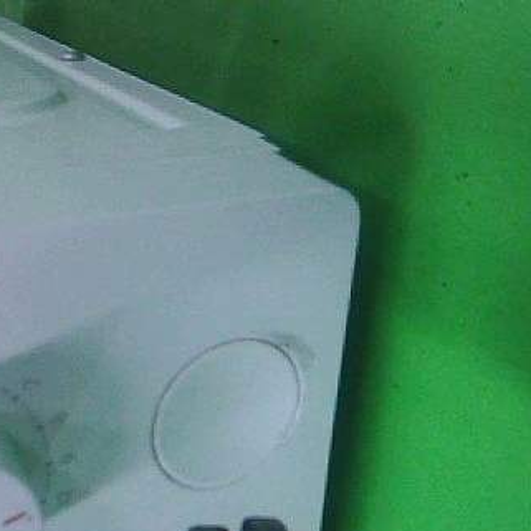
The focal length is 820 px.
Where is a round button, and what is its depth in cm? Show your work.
Location: (225, 416)
Edges: (165, 472), (285, 351)
Size in the image = √((285 - 165)² + (472 - 351)²) = 170 px
True size ≈ 3.4 cm
Depth = focal length · true size / size in the image = 820 · 3.4 / 170 = 16.4 cm
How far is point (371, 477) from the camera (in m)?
0.201
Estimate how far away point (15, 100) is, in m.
0.211
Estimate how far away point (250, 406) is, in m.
0.168
